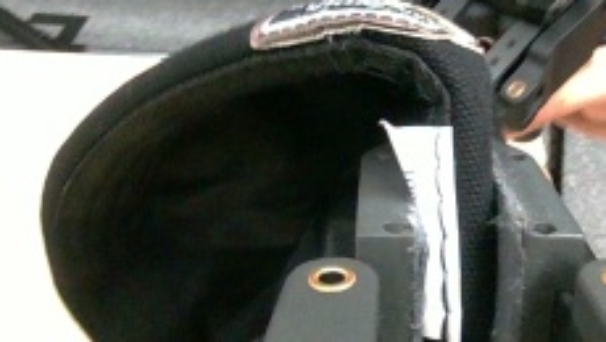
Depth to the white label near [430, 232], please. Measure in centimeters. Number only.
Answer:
8.4
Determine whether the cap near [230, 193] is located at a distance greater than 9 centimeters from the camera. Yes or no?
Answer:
Yes
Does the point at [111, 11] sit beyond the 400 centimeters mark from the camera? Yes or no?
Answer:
No
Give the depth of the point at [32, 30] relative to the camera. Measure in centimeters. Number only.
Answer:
157.4
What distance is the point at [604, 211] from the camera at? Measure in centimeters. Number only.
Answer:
112.4
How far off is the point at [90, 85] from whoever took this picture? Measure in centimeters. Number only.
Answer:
44.1
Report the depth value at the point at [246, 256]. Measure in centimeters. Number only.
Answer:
16.6
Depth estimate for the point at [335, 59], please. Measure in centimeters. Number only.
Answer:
9.0
